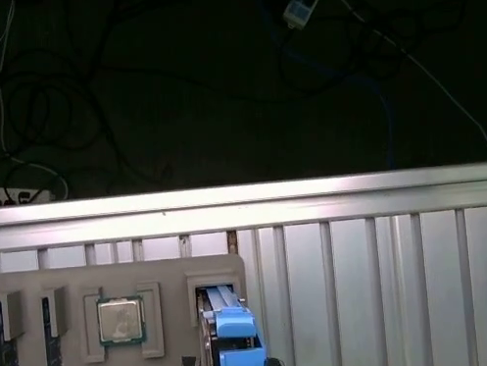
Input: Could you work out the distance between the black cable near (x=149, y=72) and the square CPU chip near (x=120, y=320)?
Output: distance from the black cable near (x=149, y=72) to the square CPU chip near (x=120, y=320) is roughly 1009 mm
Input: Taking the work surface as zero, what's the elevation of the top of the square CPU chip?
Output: Measured up from the work surface, the highest point of the square CPU chip is at 21 mm.
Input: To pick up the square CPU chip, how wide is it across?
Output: The estimated width of the square CPU chip is 35 mm.
